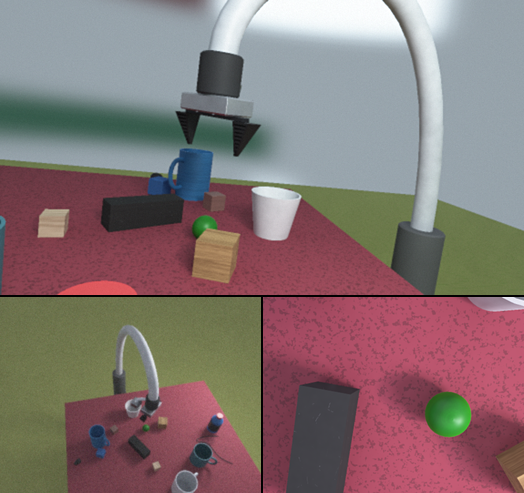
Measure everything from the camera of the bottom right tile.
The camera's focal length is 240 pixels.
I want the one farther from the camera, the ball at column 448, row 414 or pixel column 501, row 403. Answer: pixel column 501, row 403
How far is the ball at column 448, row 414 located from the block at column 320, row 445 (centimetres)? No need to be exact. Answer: 11
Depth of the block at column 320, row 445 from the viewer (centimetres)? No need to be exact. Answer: 20
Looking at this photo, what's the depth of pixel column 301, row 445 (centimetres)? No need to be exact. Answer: 20
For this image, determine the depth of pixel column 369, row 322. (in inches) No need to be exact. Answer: 9
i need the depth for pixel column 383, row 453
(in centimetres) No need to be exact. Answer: 24
